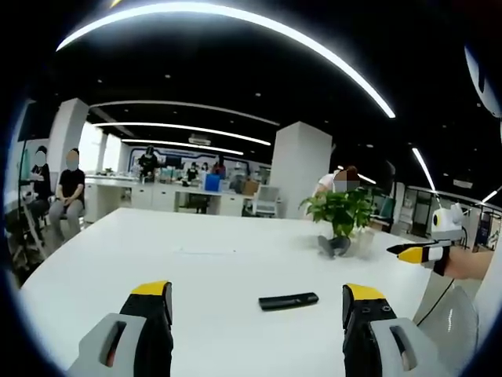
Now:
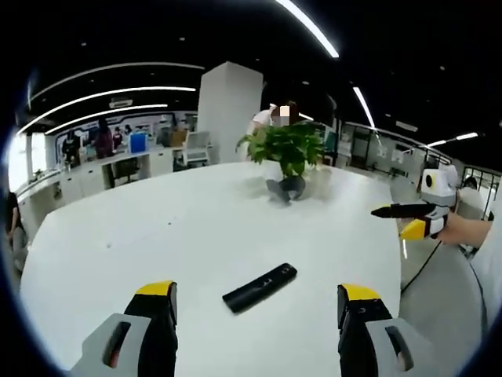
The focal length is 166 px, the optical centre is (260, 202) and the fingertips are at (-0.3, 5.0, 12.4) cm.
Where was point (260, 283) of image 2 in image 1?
[289, 299]
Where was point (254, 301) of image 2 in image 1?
[281, 307]
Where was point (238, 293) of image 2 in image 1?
[271, 300]
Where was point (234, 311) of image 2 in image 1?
[264, 310]
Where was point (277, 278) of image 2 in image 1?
[303, 300]
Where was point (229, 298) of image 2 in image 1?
[263, 301]
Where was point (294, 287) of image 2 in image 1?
[313, 309]
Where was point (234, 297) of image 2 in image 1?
[267, 301]
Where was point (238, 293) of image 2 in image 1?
[270, 300]
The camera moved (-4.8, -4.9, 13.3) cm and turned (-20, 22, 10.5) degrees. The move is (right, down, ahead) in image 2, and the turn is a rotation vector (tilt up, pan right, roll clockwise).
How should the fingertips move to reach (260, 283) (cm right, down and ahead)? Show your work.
Same point in image 1: (289, 299)
Lens distortion: too large to triangulate
Depth by eye ~ 26.5 cm
Right of the camera ~ 0.1 cm
Down from the camera ~ 14.1 cm
From the fingertips = (right, down, depth) - fingertips = (0.1, 14.1, 26.5) - (-0.3, 5.0, 12.4) = (0.4, 9.1, 14.1) cm
Is that point where the fingertips would close? no
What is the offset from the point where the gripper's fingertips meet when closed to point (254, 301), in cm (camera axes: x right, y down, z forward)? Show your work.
Same point in image 1: (281, 307)
Lens distortion: too large to triangulate
Depth by eye ~ 23.8 cm
Right of the camera ~ -0.9 cm
Down from the camera ~ 16.1 cm
From the fingertips = (right, down, depth) - fingertips = (-0.9, 16.1, 23.8) - (-0.3, 5.0, 12.4) = (-0.6, 11.1, 11.4) cm
Is that point where the fingertips would close? no
